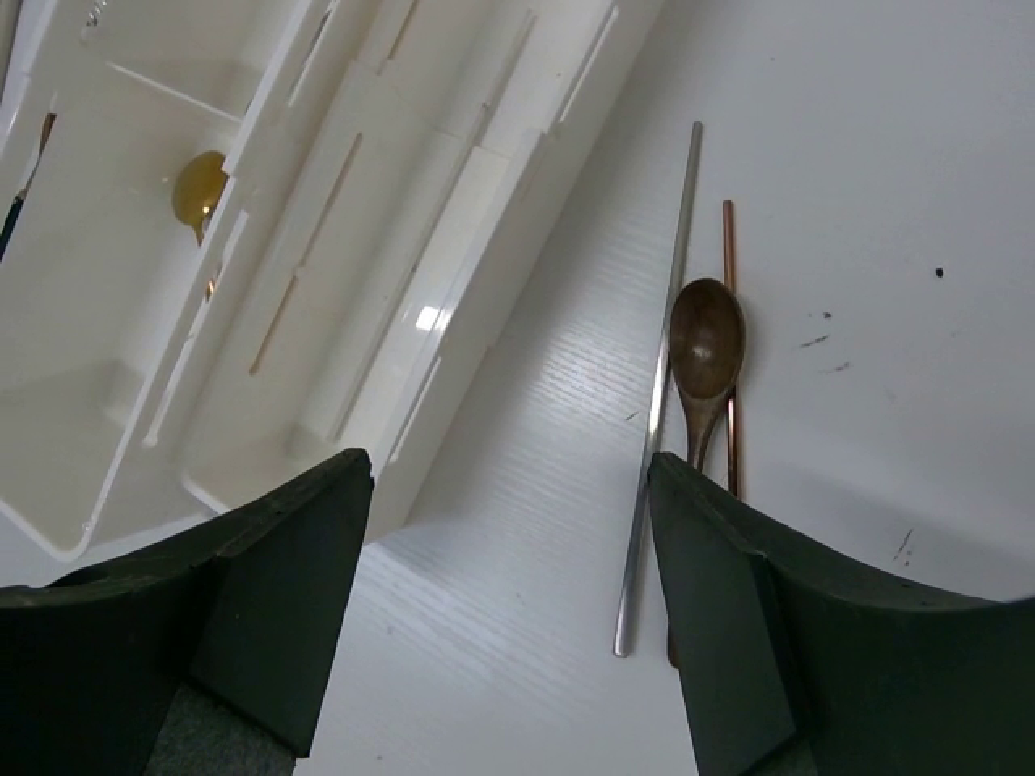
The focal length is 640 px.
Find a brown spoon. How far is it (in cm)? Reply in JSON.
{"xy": [705, 324], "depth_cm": 25.5}
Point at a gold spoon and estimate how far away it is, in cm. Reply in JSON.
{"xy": [199, 186], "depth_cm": 35.2}
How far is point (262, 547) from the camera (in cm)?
9.1
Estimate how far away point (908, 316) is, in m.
0.247
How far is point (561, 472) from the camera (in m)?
0.288
